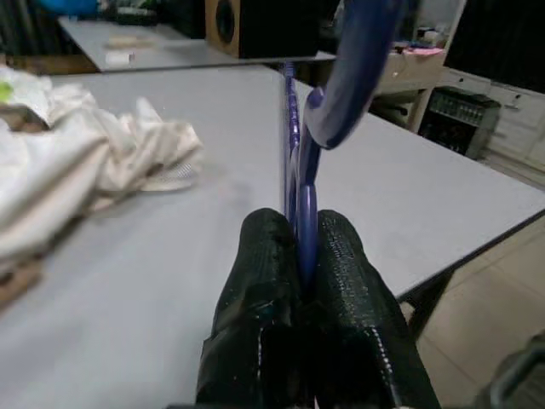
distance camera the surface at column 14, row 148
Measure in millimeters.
283 mm
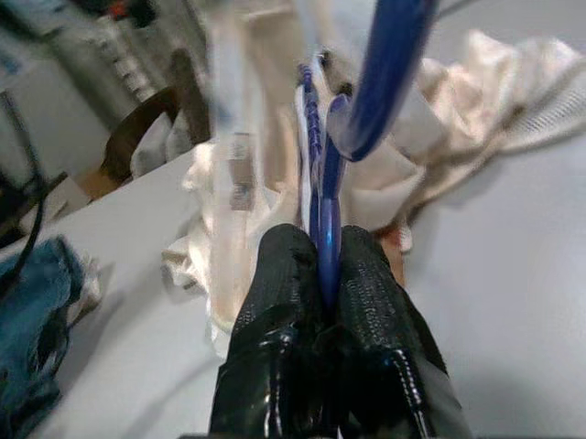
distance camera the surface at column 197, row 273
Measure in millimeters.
336 mm
